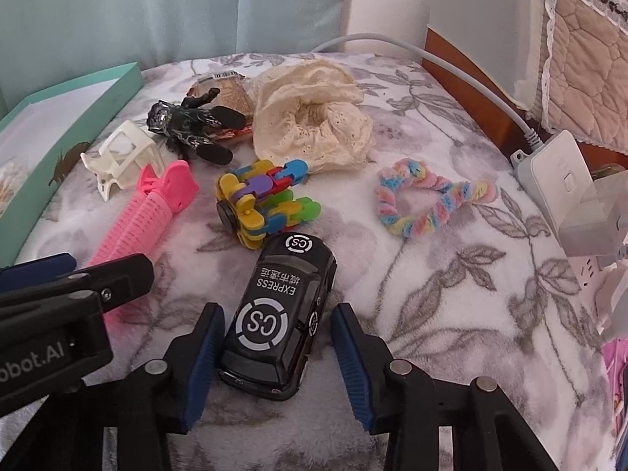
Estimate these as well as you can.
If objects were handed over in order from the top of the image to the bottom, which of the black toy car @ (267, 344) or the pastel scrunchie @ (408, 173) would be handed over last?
the black toy car
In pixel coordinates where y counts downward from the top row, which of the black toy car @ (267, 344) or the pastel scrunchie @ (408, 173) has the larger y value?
the black toy car
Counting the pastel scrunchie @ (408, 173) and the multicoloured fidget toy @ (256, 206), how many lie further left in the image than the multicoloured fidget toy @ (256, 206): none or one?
none
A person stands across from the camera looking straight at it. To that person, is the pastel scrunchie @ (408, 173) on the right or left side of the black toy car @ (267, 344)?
left
